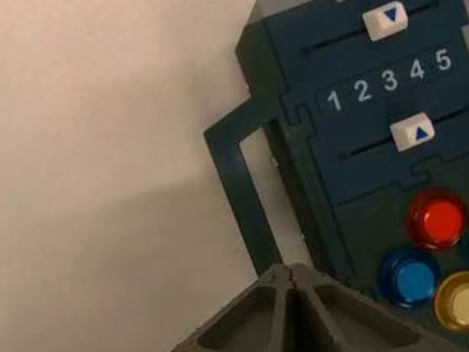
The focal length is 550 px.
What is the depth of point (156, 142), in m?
0.355
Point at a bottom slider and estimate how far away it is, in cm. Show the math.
Location: (413, 132)
Endpoints: (393, 139), (432, 123)
Size in the image = sqrt((432 - 393)**2 + (139 - 123)**2) = 42 px
Real size ~ 2.0 cm
Distance from the camera = focal length * real size / size in the image = 550 * 2.0 / 42 = 26.2 cm
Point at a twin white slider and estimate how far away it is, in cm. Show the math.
Location: (385, 21)
Endpoints: (365, 28), (406, 12)
Size in the image = sqrt((406 - 365)**2 + (28 - 12)**2) = 44 px
Real size ~ 2.0 cm
Distance from the camera = focal length * real size / size in the image = 550 * 2.0 / 44 = 25.0 cm
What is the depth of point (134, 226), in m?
0.358
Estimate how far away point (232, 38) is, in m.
0.353
